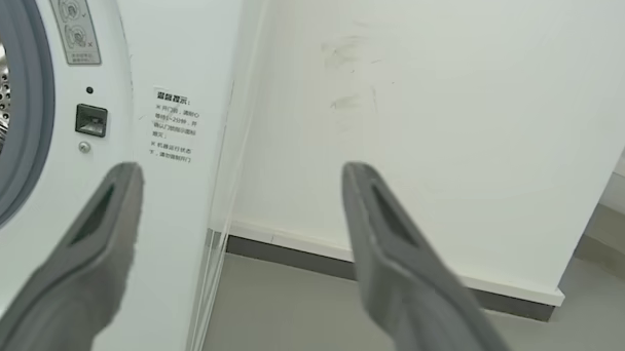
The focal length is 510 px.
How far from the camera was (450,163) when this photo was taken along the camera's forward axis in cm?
101.4

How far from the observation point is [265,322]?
36.57 inches

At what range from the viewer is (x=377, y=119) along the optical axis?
0.977 m

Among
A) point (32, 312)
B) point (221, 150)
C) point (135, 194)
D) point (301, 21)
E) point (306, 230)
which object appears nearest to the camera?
point (32, 312)

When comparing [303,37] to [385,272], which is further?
[303,37]

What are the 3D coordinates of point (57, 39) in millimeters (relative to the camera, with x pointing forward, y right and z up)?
(329, -177, 95)

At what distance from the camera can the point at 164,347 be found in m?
0.416

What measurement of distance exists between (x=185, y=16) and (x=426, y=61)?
696 mm

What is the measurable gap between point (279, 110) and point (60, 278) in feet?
2.966

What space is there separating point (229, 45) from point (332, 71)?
2.106 feet

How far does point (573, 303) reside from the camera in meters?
1.238

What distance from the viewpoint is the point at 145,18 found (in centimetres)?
30.6

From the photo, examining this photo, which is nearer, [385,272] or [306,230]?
[385,272]

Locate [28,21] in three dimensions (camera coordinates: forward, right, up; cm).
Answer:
(32.2, -19.5, 10.7)

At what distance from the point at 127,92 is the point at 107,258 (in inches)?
11.01

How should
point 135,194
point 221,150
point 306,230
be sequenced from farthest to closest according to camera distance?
point 306,230 > point 221,150 > point 135,194

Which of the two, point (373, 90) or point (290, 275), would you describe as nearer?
point (373, 90)

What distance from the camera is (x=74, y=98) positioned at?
347 mm

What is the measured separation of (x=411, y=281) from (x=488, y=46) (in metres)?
0.921

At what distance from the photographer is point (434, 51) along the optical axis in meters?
0.929

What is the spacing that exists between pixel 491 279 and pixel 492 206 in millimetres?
168

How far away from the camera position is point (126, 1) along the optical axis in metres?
0.301

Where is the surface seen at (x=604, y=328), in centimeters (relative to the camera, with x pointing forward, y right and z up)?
(116.9, 60.6, -31.9)
